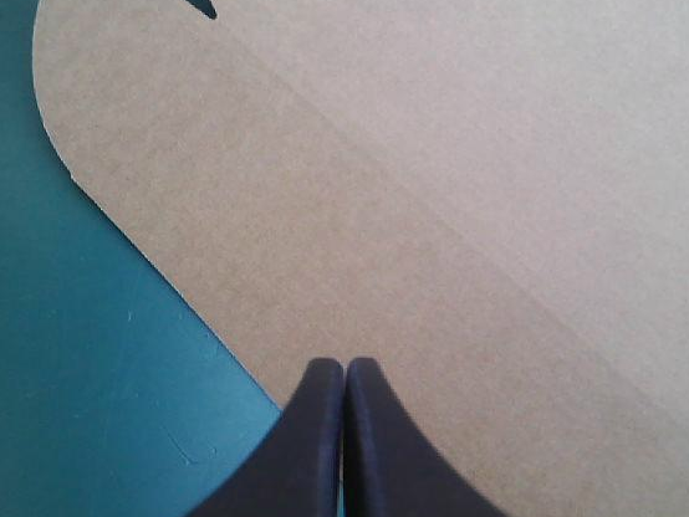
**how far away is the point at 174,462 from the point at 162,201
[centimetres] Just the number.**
11.6

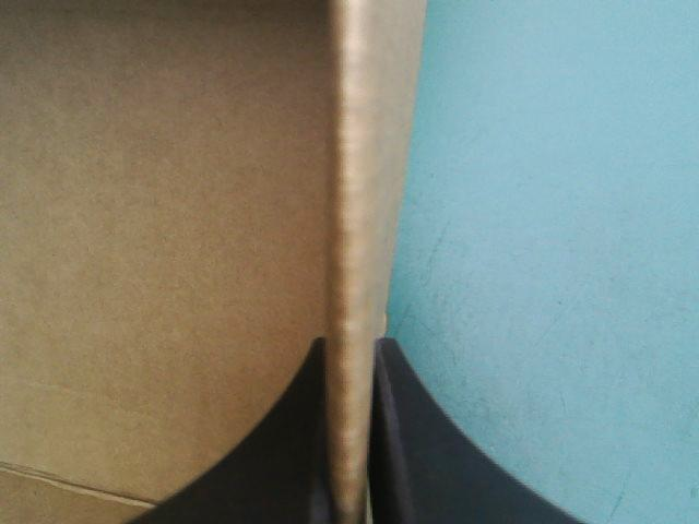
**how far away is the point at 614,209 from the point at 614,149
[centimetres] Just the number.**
4.2

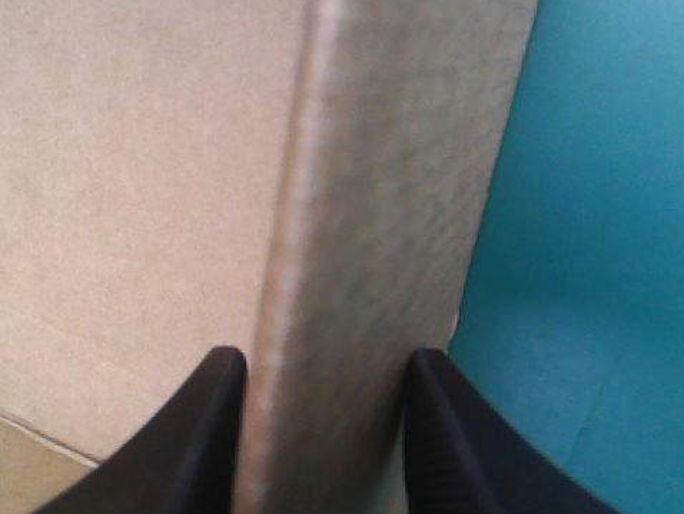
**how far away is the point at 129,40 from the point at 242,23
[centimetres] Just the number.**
3.6

